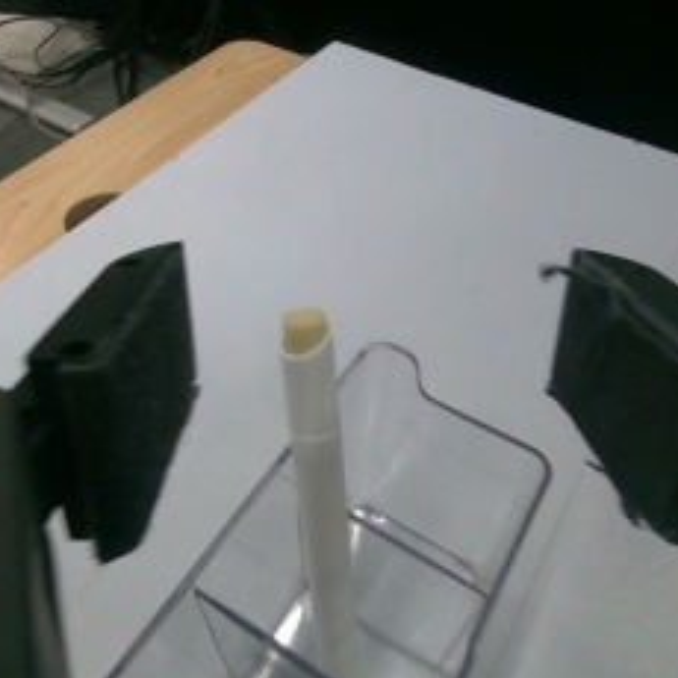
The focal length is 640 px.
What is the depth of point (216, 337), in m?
0.320
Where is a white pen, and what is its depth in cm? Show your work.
Pixel: (319, 487)
Edges: (298, 500), (345, 495)
Apparent size = √((345 - 298)² + (500 - 495)²) = 47 px
Physical size ≈ 1.2 cm
Distance = focal length · physical size / apparent size = 640 · 1.2 / 47 = 16.3 cm
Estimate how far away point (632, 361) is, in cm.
9.0
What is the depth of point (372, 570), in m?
0.246
